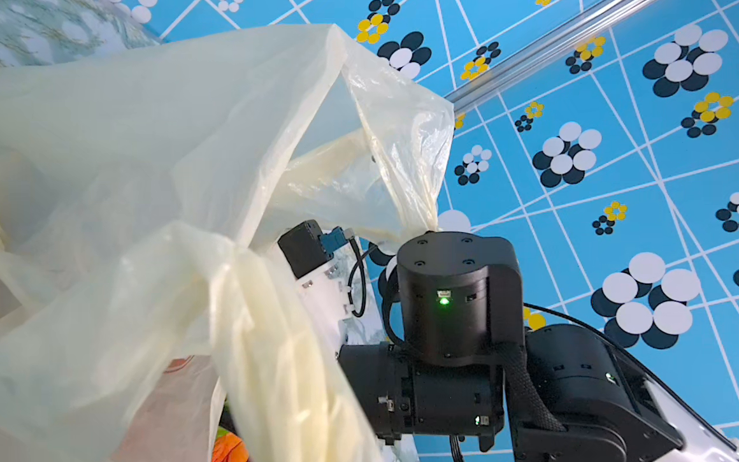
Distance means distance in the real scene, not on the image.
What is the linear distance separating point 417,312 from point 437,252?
38 mm

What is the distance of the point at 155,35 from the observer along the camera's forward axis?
586 mm

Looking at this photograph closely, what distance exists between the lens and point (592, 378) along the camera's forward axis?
0.261m

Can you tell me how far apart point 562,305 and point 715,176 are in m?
0.284

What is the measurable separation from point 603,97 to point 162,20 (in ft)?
2.433

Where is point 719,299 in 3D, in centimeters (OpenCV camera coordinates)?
(50.7, 9.9, 69.2)

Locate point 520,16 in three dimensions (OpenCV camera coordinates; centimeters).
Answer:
(25.6, -34.7, 80.1)

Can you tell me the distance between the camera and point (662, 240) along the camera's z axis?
2.430 ft

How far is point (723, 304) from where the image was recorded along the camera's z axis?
689mm

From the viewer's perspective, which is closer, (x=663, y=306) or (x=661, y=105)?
(x=663, y=306)

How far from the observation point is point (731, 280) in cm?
69.2

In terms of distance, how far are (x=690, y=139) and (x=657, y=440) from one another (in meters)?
0.660

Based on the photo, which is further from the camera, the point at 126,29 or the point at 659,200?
the point at 659,200

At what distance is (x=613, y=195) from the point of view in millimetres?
785

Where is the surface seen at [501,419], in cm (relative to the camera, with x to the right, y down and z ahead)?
(8.1, 11.1, 27.6)

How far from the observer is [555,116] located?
2.805ft

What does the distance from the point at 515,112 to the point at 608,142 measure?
170mm

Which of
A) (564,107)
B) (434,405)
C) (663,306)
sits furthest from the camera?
(564,107)

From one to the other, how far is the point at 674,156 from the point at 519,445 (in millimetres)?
685

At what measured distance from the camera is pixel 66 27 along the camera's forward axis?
1.388 ft

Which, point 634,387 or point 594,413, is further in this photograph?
point 634,387

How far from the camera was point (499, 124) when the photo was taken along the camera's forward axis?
90.0cm

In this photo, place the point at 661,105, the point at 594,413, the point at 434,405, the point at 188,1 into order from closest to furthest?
the point at 594,413 < the point at 434,405 < the point at 188,1 < the point at 661,105
